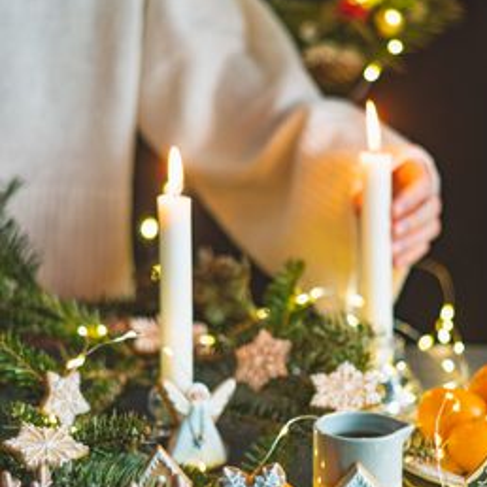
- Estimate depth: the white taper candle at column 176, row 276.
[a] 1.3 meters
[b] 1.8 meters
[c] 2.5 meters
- [a]
